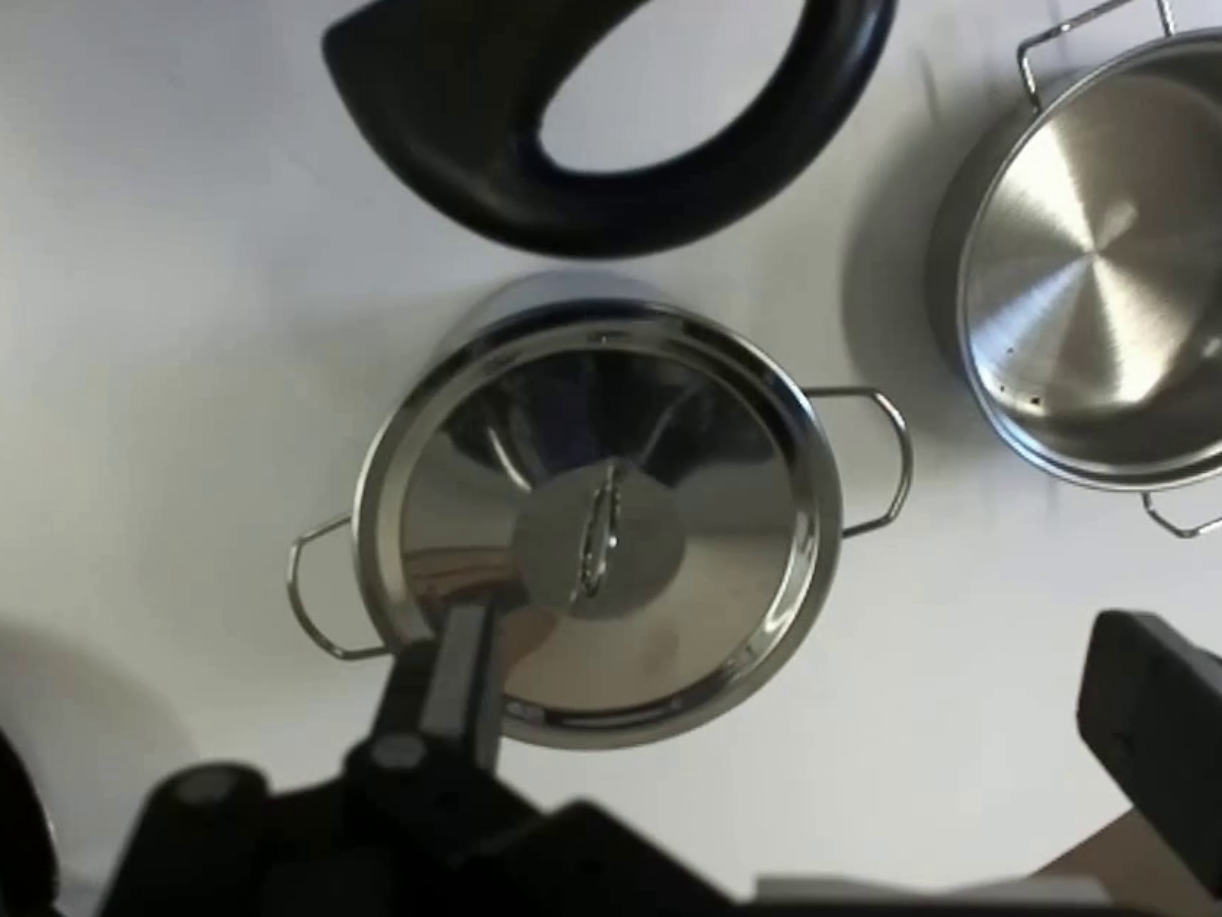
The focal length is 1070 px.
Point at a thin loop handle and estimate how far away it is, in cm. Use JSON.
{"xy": [867, 390], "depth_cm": 27.7}
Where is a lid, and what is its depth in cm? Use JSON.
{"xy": [602, 478], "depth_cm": 21.0}
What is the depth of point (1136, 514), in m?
0.297
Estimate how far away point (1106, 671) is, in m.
0.156
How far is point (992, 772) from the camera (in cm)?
32.6
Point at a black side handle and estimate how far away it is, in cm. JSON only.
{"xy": [447, 67], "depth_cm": 14.7}
